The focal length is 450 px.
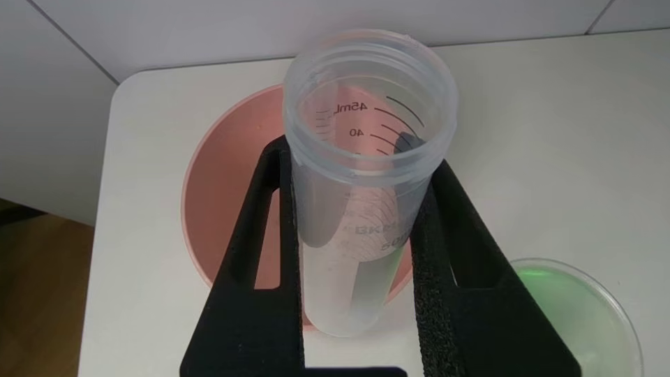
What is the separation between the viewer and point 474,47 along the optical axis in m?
0.37

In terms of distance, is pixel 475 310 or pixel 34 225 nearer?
pixel 475 310

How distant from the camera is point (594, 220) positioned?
0.33 meters

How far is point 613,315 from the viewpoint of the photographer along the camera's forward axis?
212mm

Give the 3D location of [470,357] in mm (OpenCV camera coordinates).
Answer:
(20, 25, 69)

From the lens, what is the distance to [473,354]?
70mm

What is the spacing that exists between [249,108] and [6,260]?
1.15 meters

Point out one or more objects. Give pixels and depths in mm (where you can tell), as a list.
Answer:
- bowl [226, 196]: 301 mm
- empty clear test tube [368, 128]

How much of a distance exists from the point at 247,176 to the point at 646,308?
28.1 cm

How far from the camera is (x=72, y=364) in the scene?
102.2cm

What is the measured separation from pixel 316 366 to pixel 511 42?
289 millimetres

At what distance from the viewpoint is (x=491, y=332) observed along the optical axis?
0.07 m

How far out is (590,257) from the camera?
0.32 meters

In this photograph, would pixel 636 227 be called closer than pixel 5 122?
Yes

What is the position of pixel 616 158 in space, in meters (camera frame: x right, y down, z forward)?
(0.205, -0.023, 0.337)

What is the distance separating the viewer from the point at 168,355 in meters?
0.32

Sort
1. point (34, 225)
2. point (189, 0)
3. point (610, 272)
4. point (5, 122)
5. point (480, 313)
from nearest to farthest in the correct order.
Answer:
1. point (480, 313)
2. point (189, 0)
3. point (610, 272)
4. point (5, 122)
5. point (34, 225)

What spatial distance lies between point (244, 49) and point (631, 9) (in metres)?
0.29
